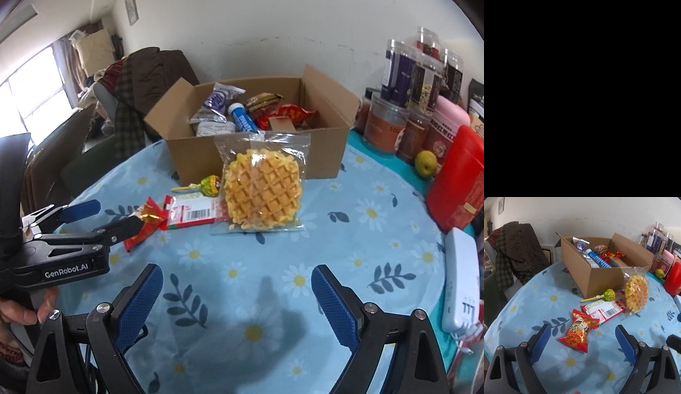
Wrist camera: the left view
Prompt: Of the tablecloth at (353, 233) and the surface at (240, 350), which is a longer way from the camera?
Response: The tablecloth at (353, 233), I'd say.

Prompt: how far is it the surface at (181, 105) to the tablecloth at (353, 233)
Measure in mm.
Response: Straight line: 309 mm.

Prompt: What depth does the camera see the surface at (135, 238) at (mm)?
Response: 207 mm.

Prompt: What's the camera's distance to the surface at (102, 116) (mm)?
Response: 1239 mm.

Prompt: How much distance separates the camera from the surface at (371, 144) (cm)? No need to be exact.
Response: Its depth is about 31 cm.

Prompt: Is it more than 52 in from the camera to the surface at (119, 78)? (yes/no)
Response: no

